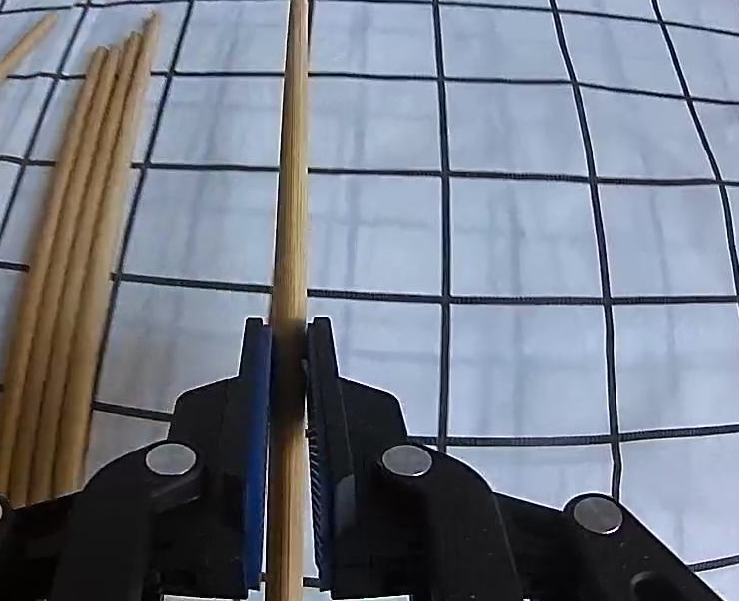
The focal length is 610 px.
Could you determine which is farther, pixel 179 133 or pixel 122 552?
pixel 179 133

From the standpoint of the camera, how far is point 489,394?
15.9 centimetres

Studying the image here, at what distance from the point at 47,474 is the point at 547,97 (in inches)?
7.53

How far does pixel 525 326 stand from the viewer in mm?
165

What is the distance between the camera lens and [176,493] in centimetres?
7.5

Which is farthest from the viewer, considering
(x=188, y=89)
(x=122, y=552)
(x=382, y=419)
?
(x=188, y=89)

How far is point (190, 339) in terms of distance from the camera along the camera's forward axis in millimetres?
163

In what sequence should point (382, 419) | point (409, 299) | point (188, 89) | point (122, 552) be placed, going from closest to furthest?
point (122, 552) < point (382, 419) < point (409, 299) < point (188, 89)

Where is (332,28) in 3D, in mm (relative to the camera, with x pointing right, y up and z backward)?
(-12, 97, -204)

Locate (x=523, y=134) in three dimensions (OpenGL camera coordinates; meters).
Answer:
(0.050, 0.051, -0.187)

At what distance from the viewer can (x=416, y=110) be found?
0.19m

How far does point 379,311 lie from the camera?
0.17 m

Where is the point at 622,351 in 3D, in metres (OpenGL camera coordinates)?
(0.071, -0.016, -0.162)

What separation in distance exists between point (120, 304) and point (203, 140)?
60mm

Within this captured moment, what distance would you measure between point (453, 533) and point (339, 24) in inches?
7.29

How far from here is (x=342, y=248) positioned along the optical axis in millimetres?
173

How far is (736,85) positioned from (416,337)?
16.1 centimetres

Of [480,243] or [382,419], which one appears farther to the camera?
[480,243]

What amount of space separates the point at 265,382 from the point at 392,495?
0.03 metres

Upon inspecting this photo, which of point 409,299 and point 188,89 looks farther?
point 188,89

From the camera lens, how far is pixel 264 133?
0.613 feet

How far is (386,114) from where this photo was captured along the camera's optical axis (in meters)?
0.19

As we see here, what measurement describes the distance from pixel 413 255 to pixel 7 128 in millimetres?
150
